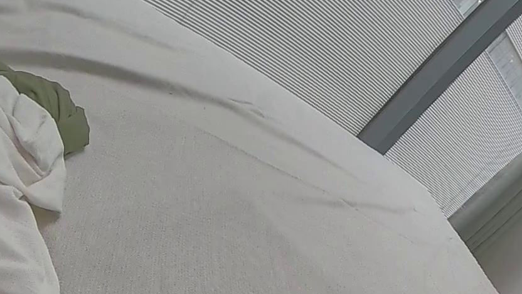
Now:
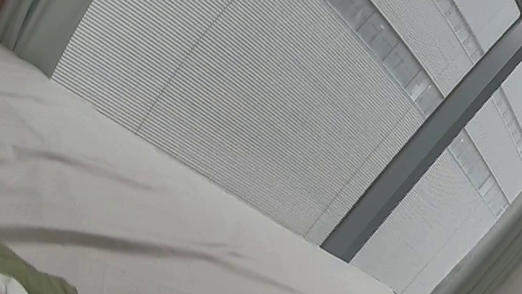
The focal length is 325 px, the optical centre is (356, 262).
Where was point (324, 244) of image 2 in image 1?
[358, 134]
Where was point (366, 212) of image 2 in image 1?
[403, 103]
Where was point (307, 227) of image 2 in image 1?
[342, 118]
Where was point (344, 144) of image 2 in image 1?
[383, 28]
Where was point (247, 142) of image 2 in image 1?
[277, 21]
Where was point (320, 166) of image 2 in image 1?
[356, 50]
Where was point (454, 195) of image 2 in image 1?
[499, 96]
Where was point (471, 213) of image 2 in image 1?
[516, 119]
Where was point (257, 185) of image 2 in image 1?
[287, 67]
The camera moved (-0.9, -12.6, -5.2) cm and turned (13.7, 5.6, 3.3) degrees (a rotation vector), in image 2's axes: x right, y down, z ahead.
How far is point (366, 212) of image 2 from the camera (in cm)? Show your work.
Match in image 1: (403, 103)
Lens distortion: too large to triangulate
Depth ≈ 151.1 cm
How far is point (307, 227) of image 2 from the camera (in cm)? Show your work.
Match in image 1: (342, 118)
Lens distortion: too large to triangulate
Depth ≈ 147.9 cm
